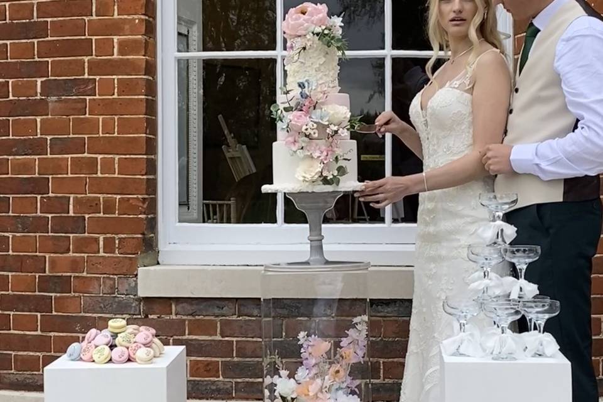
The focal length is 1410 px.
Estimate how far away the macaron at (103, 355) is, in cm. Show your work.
Edges: (92, 354), (111, 354)
True size ≈ 5.8 cm
Size in the image = 111 − 92 = 19 px
Depth = focal length × true size / size in the image = 1410 × 5.8 / 19 = 430.4 cm
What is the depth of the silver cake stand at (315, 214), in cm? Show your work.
Edges: (264, 266), (369, 265)
True size ≈ 34.8 cm
Size in the image = √((369 − 264)² + (266 − 265)²) = 105 px
Depth = focal length × true size / size in the image = 1410 × 34.8 / 105 = 467.3 cm
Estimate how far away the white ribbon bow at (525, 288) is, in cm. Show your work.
Edges: (510, 291), (538, 291)
True size ≈ 8.2 cm
Size in the image = 538 − 510 = 28 px
Depth = focal length × true size / size in the image = 1410 × 8.2 / 28 = 412.9 cm
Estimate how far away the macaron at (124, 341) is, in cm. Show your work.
Edges: (115, 339), (133, 339)
True size ≈ 5.7 cm
Size in the image = 133 − 115 = 18 px
Depth = focal length × true size / size in the image = 1410 × 5.7 / 18 = 446.5 cm
